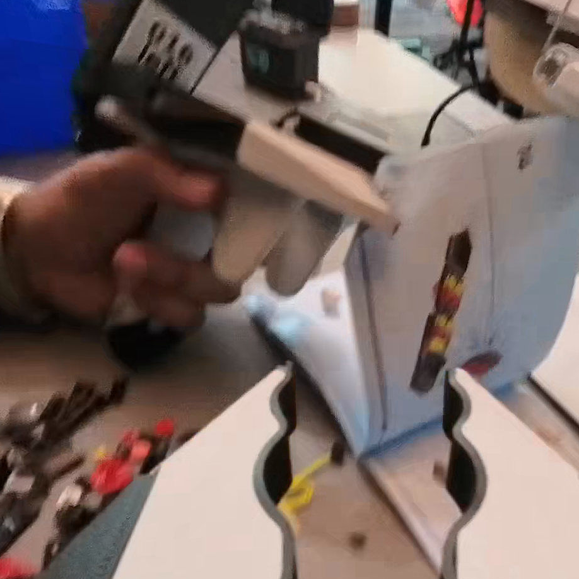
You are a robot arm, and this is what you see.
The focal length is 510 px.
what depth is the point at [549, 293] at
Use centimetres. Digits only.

22.9

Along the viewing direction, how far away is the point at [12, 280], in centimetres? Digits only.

27.3

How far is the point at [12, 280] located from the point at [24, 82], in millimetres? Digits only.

222

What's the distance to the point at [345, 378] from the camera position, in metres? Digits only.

0.246

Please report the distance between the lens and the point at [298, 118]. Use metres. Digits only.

0.509

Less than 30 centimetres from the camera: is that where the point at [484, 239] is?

yes

